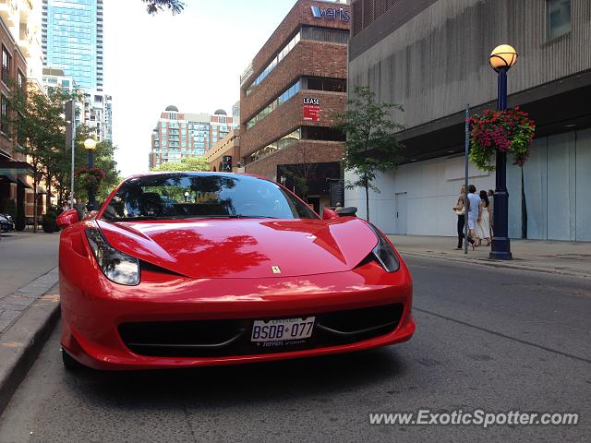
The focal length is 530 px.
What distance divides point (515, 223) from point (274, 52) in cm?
3248

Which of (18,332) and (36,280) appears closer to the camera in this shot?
(18,332)

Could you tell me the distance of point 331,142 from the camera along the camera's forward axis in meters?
42.4

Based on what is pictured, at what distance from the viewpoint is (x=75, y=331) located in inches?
110

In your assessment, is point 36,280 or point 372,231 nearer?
point 372,231

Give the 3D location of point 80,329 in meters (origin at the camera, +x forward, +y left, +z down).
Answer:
(2.75, 1.12, 0.57)

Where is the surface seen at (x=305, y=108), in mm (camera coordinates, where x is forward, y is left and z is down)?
(40406, -743, -8674)

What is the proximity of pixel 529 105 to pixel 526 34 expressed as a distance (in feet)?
8.14

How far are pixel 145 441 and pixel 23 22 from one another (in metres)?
52.9

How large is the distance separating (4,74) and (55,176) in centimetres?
744

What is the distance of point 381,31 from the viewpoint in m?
26.6

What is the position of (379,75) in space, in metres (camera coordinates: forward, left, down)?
(26.91, -4.27, -7.47)

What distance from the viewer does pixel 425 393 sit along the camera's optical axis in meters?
2.83

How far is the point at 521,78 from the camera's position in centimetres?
1738

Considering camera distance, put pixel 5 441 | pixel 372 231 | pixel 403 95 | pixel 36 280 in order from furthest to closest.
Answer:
1. pixel 403 95
2. pixel 36 280
3. pixel 372 231
4. pixel 5 441

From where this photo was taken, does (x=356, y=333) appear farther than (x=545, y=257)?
No

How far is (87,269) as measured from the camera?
9.22ft

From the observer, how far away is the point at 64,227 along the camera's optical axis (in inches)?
176

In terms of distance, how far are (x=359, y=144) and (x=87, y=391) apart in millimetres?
17248

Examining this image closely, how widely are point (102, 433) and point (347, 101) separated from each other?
20.1 meters

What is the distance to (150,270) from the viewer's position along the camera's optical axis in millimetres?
2723

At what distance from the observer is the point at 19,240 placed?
59.5ft

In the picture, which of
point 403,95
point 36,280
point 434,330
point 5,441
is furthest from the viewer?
point 403,95
